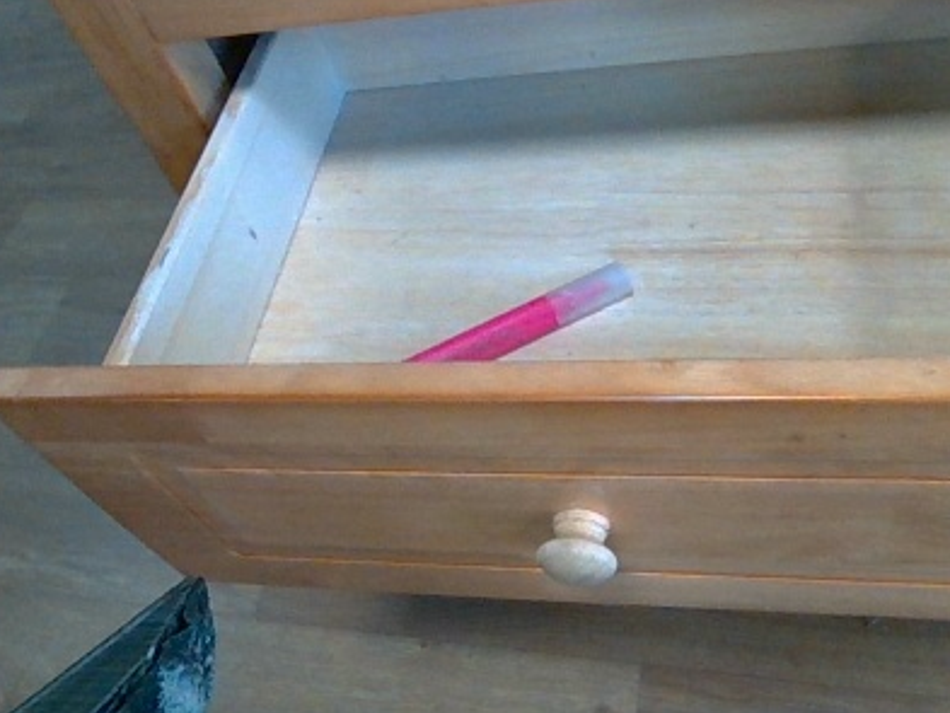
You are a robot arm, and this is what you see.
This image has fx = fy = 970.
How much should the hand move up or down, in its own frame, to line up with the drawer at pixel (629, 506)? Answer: 11.1 centimetres down
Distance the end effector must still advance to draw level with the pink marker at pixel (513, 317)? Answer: 29.3 centimetres
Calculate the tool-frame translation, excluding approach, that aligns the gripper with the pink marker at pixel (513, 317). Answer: 0.7 centimetres left, then 11.0 centimetres down
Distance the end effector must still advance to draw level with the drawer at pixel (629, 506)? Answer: 16.3 centimetres
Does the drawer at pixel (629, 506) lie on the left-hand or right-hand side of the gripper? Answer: right
